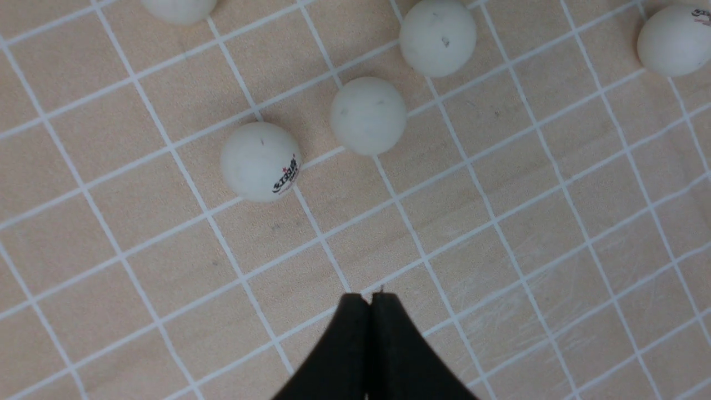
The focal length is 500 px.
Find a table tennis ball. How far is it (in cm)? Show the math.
Position in the image: (260, 159)
Opposite edges: (238, 194), (283, 129)
Span in pixels = sqrt((283 - 238)^2 + (194 - 129)^2) = 79 px
True span: about 3.8 cm
Distance from the camera = focal length * true span / span in pixels = 500 * 3.8 / 79 = 24.1 cm
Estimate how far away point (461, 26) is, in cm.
25.0
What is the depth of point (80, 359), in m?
0.258
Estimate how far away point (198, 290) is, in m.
0.267
